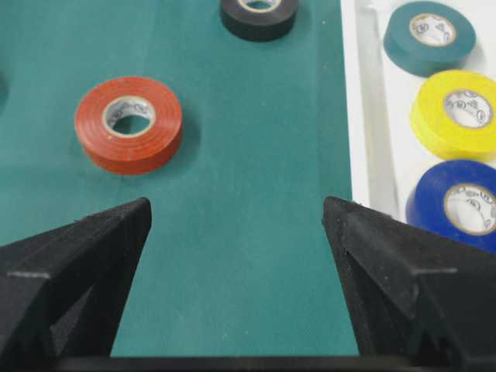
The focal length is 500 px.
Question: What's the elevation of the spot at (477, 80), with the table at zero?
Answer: around 25 mm

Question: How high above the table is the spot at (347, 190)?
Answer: around 0 mm

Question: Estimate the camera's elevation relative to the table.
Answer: around 300 mm

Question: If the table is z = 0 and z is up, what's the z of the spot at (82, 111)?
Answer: around 18 mm

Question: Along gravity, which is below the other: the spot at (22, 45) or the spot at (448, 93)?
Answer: the spot at (22, 45)

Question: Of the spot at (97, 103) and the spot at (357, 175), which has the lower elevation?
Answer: the spot at (97, 103)

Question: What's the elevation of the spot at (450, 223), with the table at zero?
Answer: around 22 mm

